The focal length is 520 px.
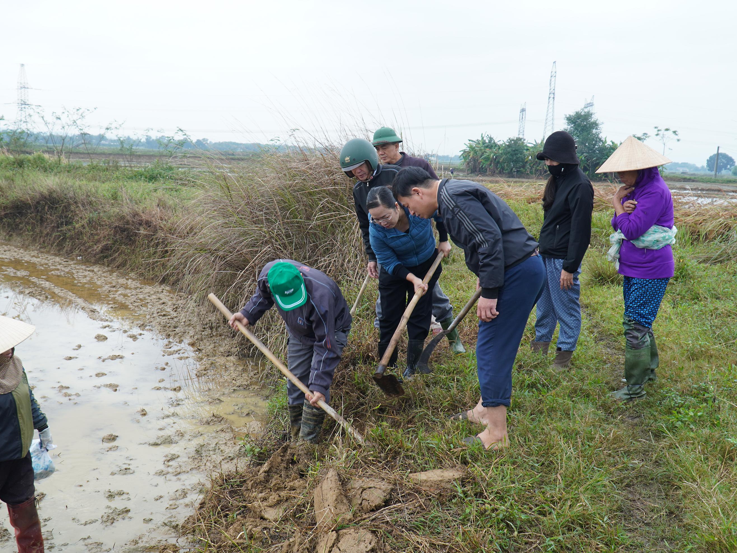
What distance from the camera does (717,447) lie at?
274 centimetres

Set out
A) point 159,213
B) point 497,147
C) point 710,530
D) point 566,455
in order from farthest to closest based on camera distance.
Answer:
1. point 497,147
2. point 159,213
3. point 566,455
4. point 710,530

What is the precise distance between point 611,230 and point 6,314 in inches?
315

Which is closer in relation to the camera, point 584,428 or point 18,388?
point 18,388

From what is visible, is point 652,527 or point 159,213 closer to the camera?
point 652,527

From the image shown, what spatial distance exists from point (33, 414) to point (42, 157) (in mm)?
13865

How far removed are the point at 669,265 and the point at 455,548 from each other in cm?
218

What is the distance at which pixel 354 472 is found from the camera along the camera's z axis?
8.96ft

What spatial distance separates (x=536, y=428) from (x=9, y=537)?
9.93 feet

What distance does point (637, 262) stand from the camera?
329 cm

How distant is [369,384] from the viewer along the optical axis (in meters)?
3.75

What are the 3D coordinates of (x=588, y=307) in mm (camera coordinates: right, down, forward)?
(2226, 316, 5291)

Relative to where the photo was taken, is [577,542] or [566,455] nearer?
[577,542]

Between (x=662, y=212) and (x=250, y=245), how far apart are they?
3761mm

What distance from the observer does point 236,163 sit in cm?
620

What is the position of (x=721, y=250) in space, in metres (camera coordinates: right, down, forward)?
(4.14, -0.31, 6.16)

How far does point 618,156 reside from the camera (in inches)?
131

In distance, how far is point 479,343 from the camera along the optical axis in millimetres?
2775

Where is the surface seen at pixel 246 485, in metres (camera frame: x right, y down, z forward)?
(-0.72, 1.24, 3.04)

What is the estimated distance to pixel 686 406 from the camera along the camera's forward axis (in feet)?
10.5

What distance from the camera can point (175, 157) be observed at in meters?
8.38

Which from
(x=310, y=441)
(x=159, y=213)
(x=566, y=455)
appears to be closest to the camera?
(x=566, y=455)

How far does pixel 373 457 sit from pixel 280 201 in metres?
3.31
